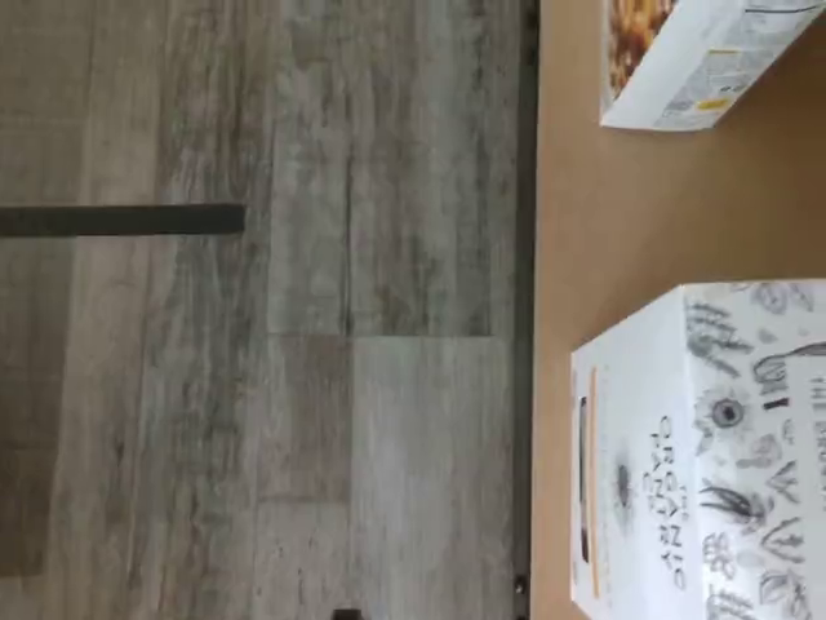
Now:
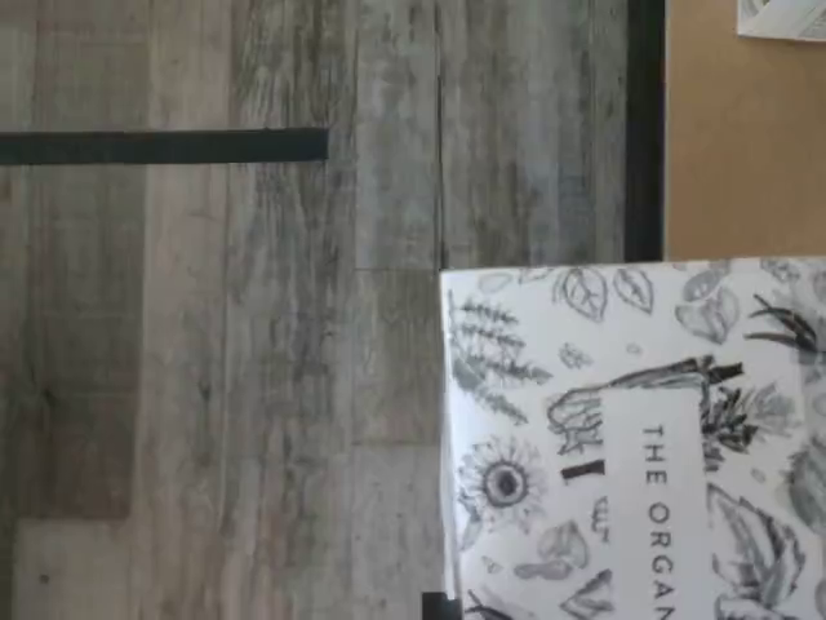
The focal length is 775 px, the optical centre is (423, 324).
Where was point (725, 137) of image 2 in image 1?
[588, 215]
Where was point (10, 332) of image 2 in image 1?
out of view
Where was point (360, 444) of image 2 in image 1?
[265, 501]
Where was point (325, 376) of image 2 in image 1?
[234, 435]
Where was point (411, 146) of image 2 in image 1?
[321, 221]
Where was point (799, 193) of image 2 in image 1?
[656, 266]
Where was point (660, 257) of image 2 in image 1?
[534, 324]
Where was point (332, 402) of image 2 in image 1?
[239, 460]
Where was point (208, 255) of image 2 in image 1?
[128, 320]
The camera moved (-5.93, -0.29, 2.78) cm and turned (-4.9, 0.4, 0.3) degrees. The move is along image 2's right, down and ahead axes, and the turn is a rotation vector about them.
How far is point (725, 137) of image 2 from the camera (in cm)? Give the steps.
Same point in image 1: (588, 215)
Lens distortion: small
Without the rotation = (588, 215) rotated by (4.9, -0.4, -0.3) degrees = (584, 146)
Shift in x = 584 - 725 = -141 px
Pixels from centre = 584 - 423 = 161 px
Depth = (focal length * move right - pixels from centre * move ahead) / shift = (775 * (-5.93) - 161 * 2.78) / (-141) = (-4595.75 - 447.58) / (-141) = -5043.33 / (-141) = 35.8 cm
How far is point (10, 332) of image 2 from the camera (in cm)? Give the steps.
Same point in image 1: out of view, so can't triangulate
Depth by eye ≈ 43.6 cm
